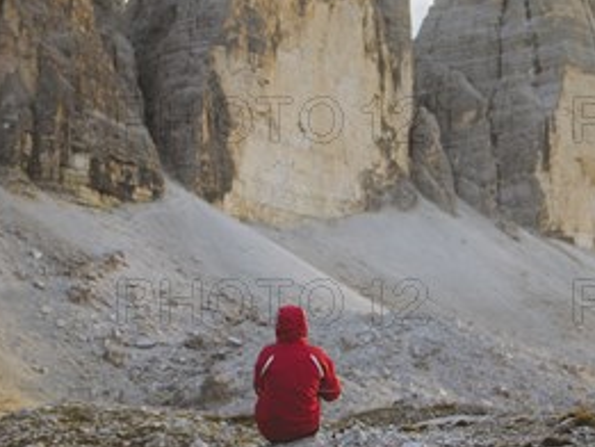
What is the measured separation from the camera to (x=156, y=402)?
113 feet

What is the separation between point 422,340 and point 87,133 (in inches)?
1127

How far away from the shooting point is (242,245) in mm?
53755

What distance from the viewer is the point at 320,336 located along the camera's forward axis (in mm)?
37855

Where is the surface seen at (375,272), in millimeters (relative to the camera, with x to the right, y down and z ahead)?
(5976, 3708, 63948)

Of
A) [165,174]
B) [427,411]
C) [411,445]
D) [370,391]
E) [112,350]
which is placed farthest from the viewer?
[165,174]

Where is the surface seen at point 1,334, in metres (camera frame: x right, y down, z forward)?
(-12.87, 4.77, 37.40)

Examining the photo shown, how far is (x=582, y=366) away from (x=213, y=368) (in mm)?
23437

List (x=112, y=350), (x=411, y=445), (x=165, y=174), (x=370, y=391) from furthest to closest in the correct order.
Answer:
(x=165, y=174), (x=112, y=350), (x=370, y=391), (x=411, y=445)

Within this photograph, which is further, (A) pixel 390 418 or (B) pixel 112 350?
(B) pixel 112 350

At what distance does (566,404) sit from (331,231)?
3559 centimetres

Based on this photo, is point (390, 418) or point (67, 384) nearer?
point (390, 418)

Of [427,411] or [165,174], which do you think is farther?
[165,174]

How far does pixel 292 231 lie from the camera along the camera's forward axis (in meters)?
67.1

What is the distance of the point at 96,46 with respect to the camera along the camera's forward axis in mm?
58968

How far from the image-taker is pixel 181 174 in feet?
208

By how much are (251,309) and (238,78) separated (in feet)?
85.6

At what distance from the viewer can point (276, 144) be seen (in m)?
68.2

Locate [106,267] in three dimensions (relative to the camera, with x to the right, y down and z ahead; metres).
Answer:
(-10.16, 2.32, 45.31)

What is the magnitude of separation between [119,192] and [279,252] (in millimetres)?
11262

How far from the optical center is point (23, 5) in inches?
2120

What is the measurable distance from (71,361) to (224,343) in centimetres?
698

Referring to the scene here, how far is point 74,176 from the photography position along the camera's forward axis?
5377 centimetres
